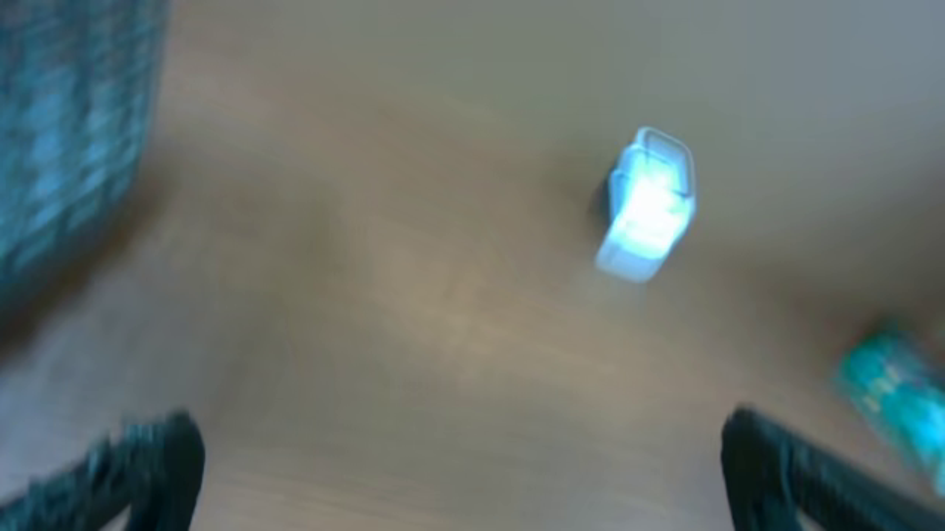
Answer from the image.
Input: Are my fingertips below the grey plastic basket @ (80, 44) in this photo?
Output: Yes.
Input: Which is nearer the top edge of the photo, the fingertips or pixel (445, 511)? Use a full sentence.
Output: The fingertips are closer to the top edge than pixel (445, 511).
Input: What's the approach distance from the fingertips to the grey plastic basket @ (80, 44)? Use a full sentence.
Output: The fingertips would draw even with the grey plastic basket @ (80, 44) after a forward move of 167 millimetres.
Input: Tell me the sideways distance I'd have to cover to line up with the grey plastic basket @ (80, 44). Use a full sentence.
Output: To line the gripper up with the grey plastic basket @ (80, 44), it needs to move 179 millimetres to the left.
